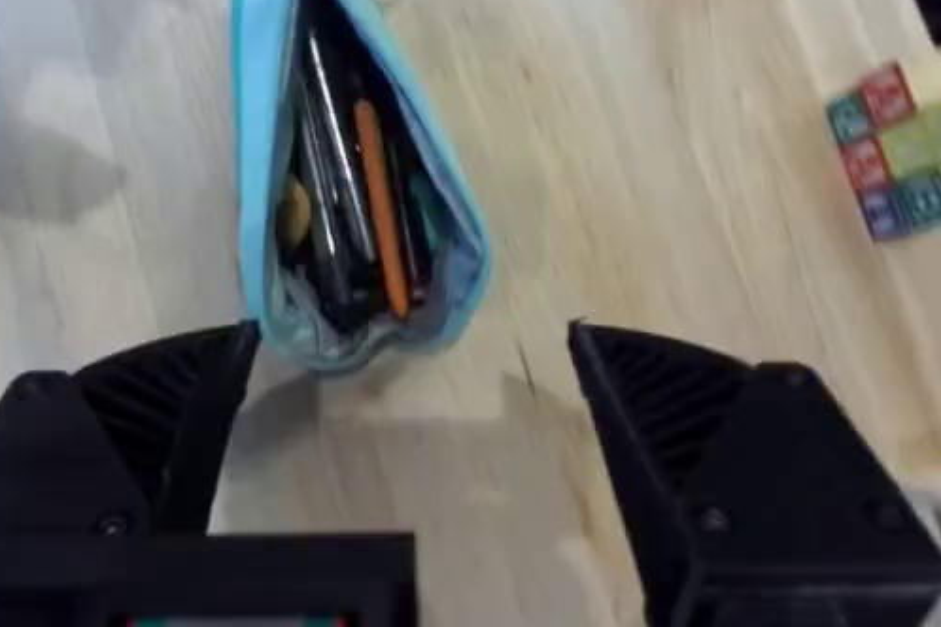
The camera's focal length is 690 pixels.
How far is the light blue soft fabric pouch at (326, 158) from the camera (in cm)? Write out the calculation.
Physical span ≈ 9.3 cm
Edge pixels: (237, 161), (455, 154)
Span in the image = sqrt((455 - 237)^2 + (161 - 154)^2) = 218 px
Distance = focal length * physical span / span in the image = 690 * 9.3 / 218 = 29.4 cm
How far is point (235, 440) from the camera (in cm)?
36.0
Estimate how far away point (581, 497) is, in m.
0.372
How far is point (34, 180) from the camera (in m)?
0.369
